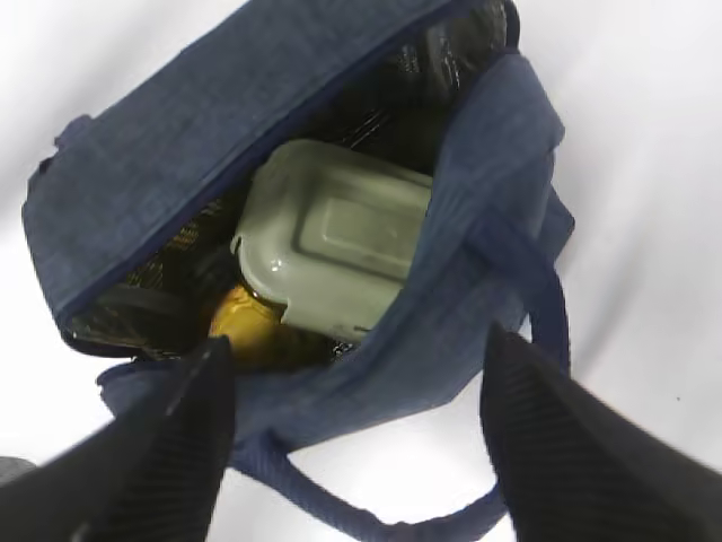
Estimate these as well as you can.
If you covered the half of the photo that doesn't show the yellow pear, which half would stay visible, right or left?
1: left
2: right
Answer:
1: left
If a tool sits on the left side of the yellow pear in the camera's view and pushes it sideways, will the yellow pear move away from the gripper?
1: no
2: yes
Answer:
1: no
